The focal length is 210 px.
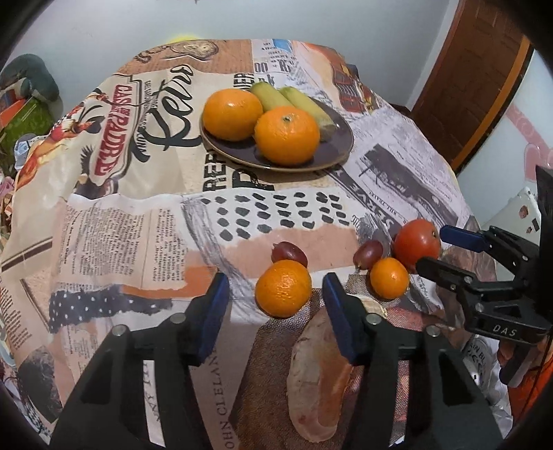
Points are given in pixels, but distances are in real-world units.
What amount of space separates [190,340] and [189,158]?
191 millimetres

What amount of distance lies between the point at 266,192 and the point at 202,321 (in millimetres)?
142

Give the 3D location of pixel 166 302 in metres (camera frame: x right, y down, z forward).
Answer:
(-0.078, 0.055, 0.127)

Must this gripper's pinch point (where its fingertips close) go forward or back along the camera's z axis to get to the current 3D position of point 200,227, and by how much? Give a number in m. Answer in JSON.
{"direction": "forward", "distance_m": 0.037}

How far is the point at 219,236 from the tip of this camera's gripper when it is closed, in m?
0.063

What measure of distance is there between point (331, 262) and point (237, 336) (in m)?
0.092

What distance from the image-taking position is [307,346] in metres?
0.104

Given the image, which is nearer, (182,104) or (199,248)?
(199,248)

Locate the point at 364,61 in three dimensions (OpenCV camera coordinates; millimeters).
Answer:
(689, -1277, 1216)

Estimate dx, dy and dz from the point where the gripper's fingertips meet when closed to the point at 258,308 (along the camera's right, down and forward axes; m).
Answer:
(-0.013, 0.024, 0.007)

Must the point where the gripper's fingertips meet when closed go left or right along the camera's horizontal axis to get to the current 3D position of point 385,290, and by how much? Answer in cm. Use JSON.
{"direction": "right", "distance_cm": 8.1}

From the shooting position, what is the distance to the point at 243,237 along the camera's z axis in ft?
0.554

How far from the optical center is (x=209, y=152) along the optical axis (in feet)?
0.710

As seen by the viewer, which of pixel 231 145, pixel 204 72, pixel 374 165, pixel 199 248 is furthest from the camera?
pixel 204 72

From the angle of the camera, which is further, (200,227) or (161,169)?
(161,169)

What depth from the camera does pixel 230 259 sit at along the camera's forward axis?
6.18 inches

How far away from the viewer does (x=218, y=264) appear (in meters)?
0.153

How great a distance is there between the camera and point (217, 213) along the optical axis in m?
0.177

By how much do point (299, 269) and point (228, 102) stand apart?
0.173 m

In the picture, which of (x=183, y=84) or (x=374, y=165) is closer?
(x=374, y=165)

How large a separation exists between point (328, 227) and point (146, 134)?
242 millimetres

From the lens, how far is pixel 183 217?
17.2 centimetres

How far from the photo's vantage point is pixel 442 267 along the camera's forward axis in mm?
123

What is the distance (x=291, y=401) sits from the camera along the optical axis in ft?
0.283

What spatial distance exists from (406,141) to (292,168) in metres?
0.260

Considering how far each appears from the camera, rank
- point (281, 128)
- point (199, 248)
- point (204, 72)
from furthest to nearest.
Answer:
point (204, 72) > point (281, 128) > point (199, 248)

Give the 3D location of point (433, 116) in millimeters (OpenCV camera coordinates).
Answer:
(1502, -1021, 1434)
